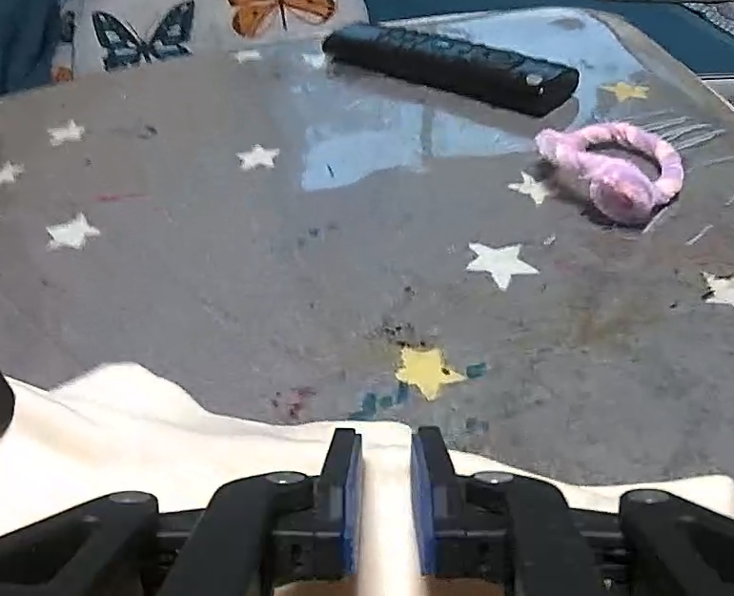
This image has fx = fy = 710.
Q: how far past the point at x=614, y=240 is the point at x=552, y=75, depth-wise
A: 8.3cm.
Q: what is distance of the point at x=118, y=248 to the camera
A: 29.9cm.
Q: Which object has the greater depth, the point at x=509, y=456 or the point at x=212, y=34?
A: The point at x=212, y=34.
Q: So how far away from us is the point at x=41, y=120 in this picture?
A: 43.2cm.
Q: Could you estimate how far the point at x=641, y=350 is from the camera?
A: 21.9cm.
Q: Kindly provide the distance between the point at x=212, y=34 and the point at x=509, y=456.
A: 129.6cm.
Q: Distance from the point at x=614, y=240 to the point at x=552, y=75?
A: 12.5cm.
